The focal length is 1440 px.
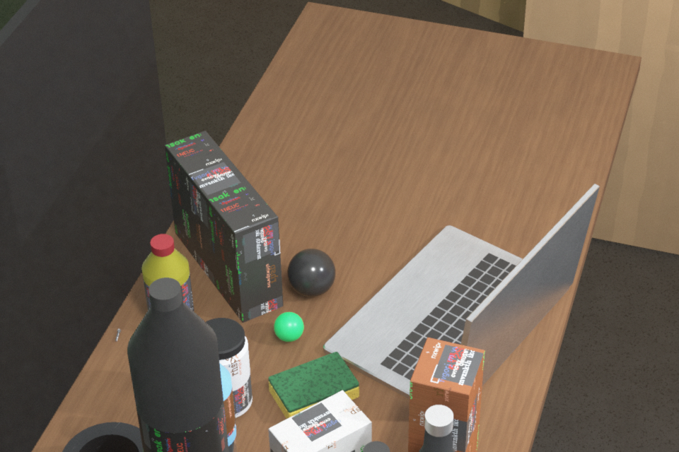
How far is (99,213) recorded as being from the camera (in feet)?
8.674

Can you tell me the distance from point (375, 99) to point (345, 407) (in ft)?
2.686

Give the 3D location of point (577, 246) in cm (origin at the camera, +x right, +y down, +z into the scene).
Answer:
(31.6, 2.8, 191.3)

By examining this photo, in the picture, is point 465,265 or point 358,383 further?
point 465,265

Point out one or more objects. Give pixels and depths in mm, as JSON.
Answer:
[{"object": "laptop", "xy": [455, 292], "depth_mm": 1974}]

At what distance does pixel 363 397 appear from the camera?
72.81 inches

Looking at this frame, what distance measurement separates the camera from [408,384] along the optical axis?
184.9 centimetres

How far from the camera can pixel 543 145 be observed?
2230 millimetres

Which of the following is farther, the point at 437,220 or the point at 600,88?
the point at 600,88

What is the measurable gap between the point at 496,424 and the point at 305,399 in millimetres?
242

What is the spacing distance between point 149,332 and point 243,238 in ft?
1.650

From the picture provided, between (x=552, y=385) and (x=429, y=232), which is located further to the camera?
(x=552, y=385)

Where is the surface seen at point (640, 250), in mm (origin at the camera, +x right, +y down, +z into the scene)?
(719, 58, 3438)

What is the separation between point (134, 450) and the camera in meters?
1.751

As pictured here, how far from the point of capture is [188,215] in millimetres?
1998

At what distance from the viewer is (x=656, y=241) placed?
11.198 feet

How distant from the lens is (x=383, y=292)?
77.80 inches

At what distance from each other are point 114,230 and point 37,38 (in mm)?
551
